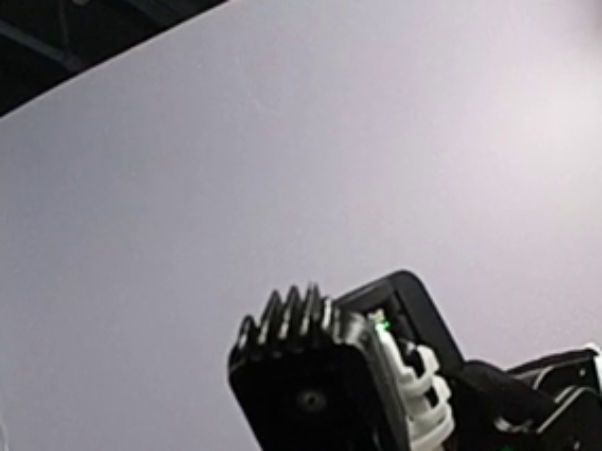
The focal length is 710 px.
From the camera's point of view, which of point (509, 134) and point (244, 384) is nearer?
point (244, 384)

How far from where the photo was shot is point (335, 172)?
0.73 m

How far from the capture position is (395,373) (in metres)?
0.18

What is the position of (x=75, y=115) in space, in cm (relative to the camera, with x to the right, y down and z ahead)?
(-29.0, -14.8, 89.0)

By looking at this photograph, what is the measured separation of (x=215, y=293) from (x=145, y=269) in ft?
0.32

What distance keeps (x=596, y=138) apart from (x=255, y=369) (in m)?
0.57

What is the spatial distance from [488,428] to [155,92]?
0.67 m

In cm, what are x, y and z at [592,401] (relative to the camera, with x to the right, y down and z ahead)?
(13.1, 7.4, 29.3)

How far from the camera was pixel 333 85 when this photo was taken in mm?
753

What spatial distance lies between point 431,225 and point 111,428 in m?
0.43

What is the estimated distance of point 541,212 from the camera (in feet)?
2.13

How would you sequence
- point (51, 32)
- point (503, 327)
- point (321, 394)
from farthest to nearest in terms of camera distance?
point (51, 32), point (503, 327), point (321, 394)

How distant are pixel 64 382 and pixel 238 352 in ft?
2.42

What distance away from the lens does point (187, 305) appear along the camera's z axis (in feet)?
2.55

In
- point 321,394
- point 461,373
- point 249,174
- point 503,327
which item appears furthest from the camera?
point 249,174

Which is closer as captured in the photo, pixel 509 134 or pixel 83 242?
pixel 509 134

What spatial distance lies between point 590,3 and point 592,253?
252mm

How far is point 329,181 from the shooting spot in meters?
0.74

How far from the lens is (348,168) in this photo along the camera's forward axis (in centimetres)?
73.1

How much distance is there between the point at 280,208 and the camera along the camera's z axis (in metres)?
0.75

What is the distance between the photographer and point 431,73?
0.71 metres

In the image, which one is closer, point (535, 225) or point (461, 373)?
point (461, 373)

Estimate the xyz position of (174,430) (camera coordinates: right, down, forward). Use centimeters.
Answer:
(-13.9, 22.7, 75.7)
